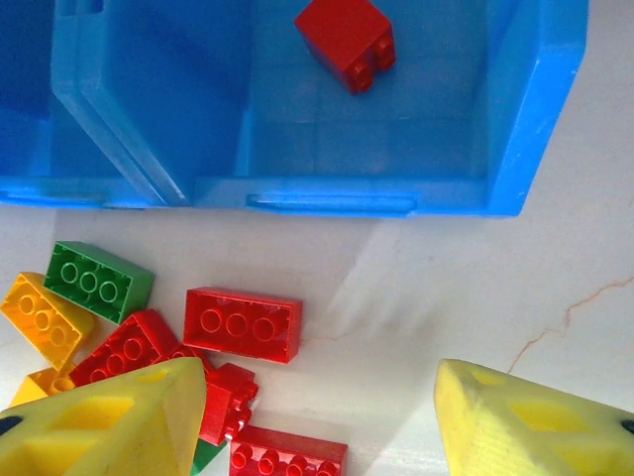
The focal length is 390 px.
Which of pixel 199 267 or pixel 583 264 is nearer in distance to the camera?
pixel 583 264

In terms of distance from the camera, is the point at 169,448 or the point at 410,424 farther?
the point at 410,424

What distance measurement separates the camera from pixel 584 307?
7.45 inches

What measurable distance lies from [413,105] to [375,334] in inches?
4.98

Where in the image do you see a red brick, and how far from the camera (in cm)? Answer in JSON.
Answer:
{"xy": [347, 40], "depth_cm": 18.5}

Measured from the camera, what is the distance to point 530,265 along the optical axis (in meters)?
0.196

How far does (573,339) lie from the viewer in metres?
0.191

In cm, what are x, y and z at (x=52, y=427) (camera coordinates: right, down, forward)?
(-4.2, 3.0, 6.2)

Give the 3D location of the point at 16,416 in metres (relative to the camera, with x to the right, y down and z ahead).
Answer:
(-0.050, 0.030, 0.064)

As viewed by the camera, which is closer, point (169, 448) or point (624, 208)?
point (169, 448)

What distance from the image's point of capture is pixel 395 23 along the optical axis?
212 millimetres

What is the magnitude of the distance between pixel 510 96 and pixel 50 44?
305 mm

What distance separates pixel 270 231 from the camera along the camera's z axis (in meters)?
0.232

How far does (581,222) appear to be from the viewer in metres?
0.190

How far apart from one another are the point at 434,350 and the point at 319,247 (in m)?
0.084

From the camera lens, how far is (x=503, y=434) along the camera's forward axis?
63mm

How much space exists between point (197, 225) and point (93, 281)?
0.246ft

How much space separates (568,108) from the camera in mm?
192
